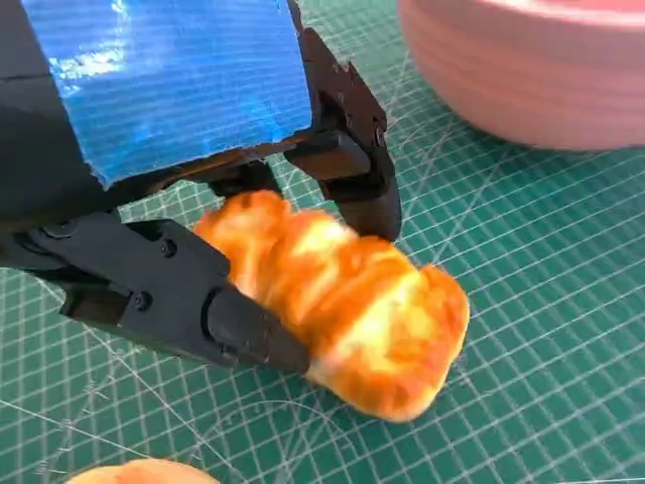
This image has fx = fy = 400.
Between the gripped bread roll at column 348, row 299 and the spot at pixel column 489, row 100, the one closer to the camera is the gripped bread roll at column 348, row 299.
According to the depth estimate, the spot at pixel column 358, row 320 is 13 cm from the camera.
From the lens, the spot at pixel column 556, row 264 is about 17 cm away.
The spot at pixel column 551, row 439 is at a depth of 14 cm.
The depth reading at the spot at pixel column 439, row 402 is 15 cm.
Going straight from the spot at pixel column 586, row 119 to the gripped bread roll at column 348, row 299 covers 12 cm.
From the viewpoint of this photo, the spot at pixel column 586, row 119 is 15 cm away.
